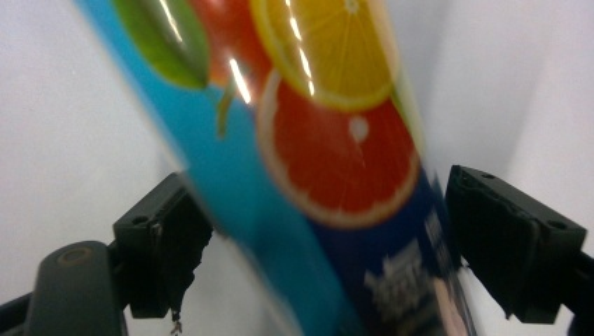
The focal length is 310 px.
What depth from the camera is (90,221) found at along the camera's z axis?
0.11 metres

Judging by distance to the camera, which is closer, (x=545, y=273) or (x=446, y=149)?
(x=545, y=273)

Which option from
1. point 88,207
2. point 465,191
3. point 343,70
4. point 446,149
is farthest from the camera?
point 446,149

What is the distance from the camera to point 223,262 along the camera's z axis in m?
0.12

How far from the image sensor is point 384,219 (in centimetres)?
5.0

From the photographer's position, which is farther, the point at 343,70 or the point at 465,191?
the point at 465,191

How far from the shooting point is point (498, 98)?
0.12 m

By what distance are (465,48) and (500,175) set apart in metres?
0.06

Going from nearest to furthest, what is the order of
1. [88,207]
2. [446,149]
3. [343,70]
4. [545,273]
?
[343,70] → [545,273] → [88,207] → [446,149]

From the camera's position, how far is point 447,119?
0.12 meters

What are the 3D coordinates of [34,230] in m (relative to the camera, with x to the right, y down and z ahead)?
(-0.089, 0.021, 0.103)

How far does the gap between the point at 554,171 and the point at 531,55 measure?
5.8 cm

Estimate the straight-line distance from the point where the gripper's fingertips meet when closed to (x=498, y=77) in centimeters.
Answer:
8.4

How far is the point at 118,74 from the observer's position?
94mm

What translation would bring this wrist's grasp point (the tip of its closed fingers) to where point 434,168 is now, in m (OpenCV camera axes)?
(0.050, -0.006, 0.016)

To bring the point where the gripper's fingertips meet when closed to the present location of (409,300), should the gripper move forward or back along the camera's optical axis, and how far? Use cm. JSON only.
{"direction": "back", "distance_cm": 5.6}

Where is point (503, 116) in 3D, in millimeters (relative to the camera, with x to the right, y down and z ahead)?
(87, -21, 127)

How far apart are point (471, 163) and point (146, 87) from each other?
13.1cm

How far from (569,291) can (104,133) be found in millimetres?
130

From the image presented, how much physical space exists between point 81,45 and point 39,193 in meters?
0.05

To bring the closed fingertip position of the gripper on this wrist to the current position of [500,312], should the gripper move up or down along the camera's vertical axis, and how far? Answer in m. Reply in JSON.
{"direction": "down", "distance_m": 0.073}

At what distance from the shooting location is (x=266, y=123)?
42 mm

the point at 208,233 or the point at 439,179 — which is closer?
the point at 208,233

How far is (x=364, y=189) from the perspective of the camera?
48 millimetres

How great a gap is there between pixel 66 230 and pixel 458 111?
15.3 cm

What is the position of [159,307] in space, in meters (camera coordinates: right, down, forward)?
(-0.030, 0.030, 0.065)

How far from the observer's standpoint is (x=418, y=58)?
11.2 cm
